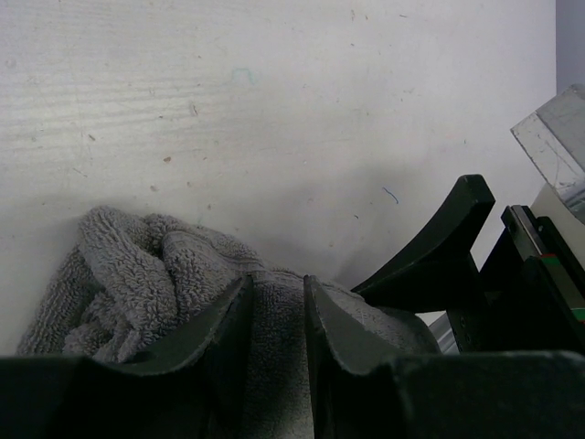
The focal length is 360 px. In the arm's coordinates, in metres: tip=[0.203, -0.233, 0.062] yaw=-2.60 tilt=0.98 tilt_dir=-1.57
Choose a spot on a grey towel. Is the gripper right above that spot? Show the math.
Grey towel: at (137, 276)
Where the gripper would land: (274, 279)
Offset right in the image ≈ -0.052 m
Offset up in the image ≈ 0.005 m
Image right, in the arm's axes = (cos(yaw), sin(yaw)) = (cos(-2.60), sin(-2.60)) = (-0.857, -0.516)
Image up, in the arm's axes = (-sin(yaw), cos(yaw)) = (0.516, -0.857)
Move = offset right * image right + offset up * image up = -0.052 * (-0.857, -0.516) + 0.005 * (0.516, -0.857) = (0.047, 0.023) m
New position = tip + move = (0.203, -0.233) + (0.047, 0.023) = (0.250, -0.210) m
Distance to move = sqrt(0.047^2 + 0.023^2) = 0.052 m
Lined up (within 0.02 m)? 0.052 >= 0.02, so no
